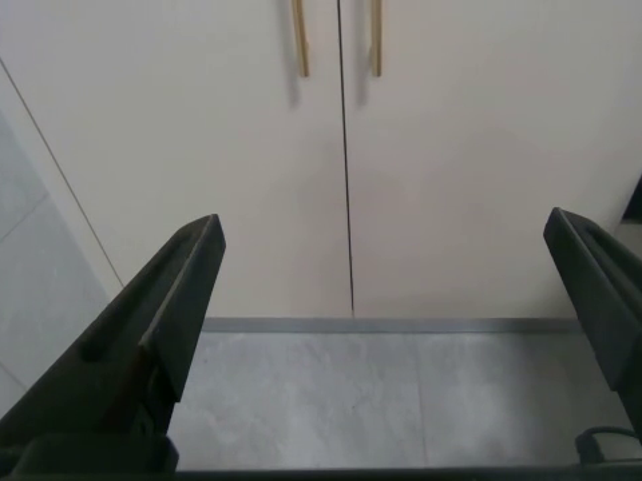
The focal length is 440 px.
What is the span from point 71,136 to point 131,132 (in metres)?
0.08

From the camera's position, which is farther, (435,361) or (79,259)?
(435,361)

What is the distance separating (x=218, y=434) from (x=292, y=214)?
413mm

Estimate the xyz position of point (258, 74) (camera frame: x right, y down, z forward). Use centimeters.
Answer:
(-7.2, -19.4, 51.1)

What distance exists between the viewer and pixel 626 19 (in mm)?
430

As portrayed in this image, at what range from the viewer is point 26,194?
0.61 meters

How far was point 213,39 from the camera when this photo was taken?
0.49 meters

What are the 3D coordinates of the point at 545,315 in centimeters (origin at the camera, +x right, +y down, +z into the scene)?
(40.0, 13.6, 73.4)

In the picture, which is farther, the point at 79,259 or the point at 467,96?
the point at 79,259

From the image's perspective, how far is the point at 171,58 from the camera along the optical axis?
50.8 cm

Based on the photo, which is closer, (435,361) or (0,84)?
(0,84)

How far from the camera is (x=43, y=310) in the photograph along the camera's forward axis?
640 mm

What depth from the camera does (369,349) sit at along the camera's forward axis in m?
0.84

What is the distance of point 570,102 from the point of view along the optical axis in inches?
19.43

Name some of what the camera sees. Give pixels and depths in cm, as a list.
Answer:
- cabinet doors (336, 146): 56.2 cm

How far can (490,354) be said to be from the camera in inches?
31.90

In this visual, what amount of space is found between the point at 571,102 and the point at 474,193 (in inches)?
6.46

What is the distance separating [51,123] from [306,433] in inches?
23.74
